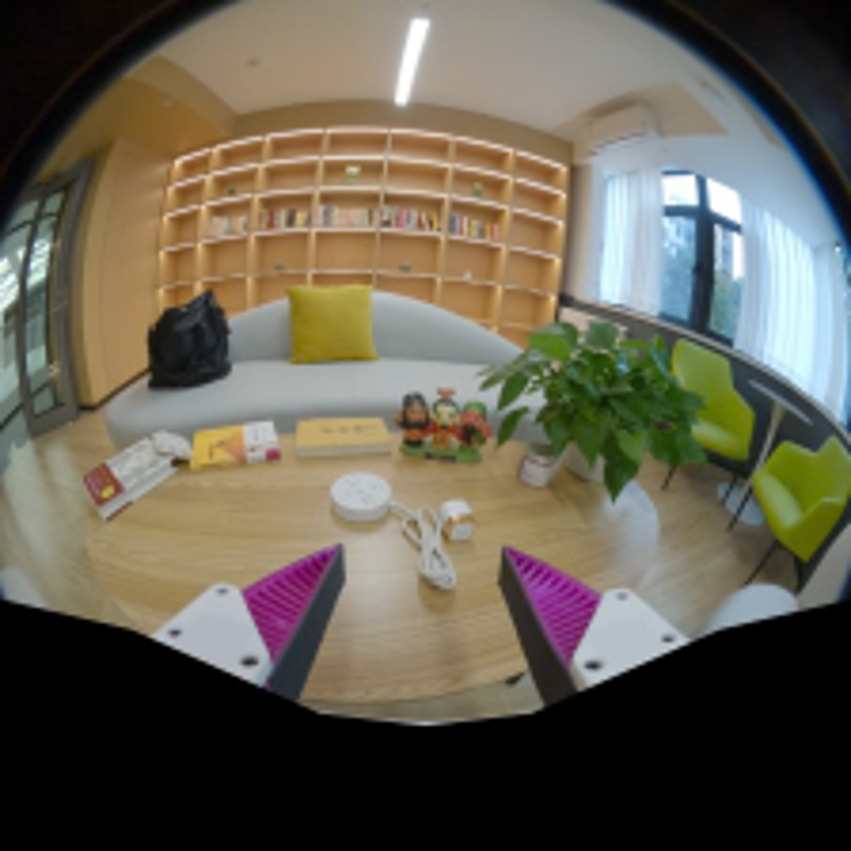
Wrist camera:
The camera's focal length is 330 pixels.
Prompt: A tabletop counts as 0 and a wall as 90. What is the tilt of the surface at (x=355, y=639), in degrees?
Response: 0

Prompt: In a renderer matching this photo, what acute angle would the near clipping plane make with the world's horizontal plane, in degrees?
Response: 63

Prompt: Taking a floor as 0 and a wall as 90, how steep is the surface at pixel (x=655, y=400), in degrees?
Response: 29

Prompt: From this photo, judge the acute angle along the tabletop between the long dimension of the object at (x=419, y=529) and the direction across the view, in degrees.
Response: 73

